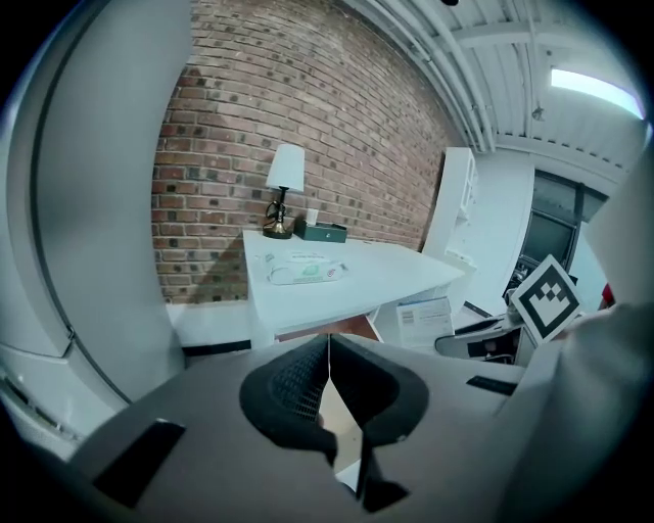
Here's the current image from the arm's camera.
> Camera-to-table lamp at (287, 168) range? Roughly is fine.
55 cm.
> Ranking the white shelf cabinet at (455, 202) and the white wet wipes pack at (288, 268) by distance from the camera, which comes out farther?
The white shelf cabinet.
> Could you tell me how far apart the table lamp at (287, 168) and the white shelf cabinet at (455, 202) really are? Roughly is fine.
171 cm.
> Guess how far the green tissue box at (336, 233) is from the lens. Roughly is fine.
79 cm.
